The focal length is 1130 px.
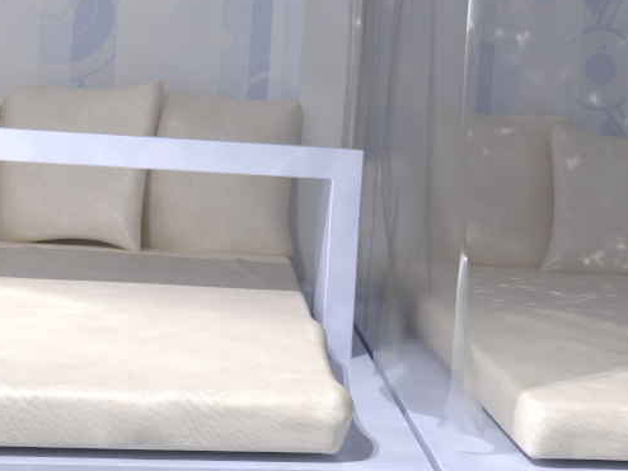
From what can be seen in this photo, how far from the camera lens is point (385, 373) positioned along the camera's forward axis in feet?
6.75

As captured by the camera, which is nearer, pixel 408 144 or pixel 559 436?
pixel 559 436

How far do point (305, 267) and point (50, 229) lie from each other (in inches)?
31.6

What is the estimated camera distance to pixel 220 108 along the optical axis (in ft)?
11.6

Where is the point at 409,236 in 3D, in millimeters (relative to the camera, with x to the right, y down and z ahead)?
(178, 2, 2090)

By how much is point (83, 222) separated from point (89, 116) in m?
0.34

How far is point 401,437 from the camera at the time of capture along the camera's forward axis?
6.00ft

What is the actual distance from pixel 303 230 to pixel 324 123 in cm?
35

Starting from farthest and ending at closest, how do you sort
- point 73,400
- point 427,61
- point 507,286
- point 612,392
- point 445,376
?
point 507,286 → point 427,61 → point 445,376 → point 612,392 → point 73,400

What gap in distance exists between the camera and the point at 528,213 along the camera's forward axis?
3.57m

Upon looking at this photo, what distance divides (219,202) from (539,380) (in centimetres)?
178

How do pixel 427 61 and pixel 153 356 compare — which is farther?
pixel 427 61

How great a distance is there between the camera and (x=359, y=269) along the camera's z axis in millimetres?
2840

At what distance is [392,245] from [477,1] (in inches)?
26.2

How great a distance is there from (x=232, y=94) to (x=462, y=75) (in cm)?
222

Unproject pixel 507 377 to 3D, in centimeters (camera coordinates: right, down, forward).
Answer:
(32, 23, 186)

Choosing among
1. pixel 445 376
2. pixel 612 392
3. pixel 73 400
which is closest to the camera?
pixel 73 400

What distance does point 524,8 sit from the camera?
151 inches

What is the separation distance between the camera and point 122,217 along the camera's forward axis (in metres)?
3.34

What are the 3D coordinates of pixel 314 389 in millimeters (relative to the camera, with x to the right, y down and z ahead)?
(2, 227, 1697)

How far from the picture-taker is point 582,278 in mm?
3309

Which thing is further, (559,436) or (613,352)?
(613,352)

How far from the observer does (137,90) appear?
3449mm
